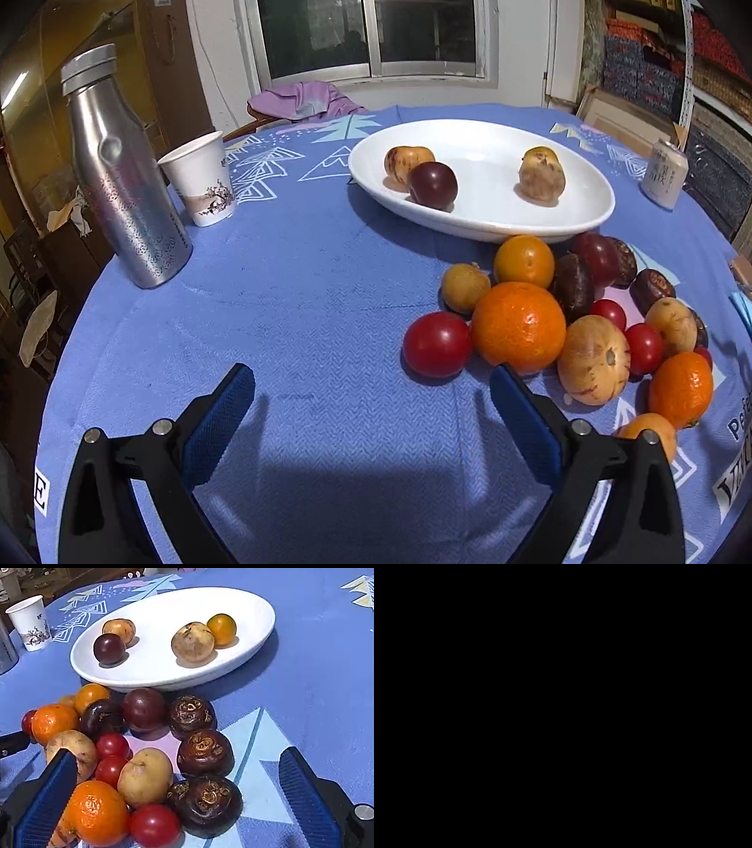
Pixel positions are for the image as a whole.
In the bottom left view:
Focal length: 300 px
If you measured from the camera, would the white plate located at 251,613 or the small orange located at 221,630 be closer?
The small orange, it seems.

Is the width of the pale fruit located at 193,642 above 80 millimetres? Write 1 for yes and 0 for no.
0

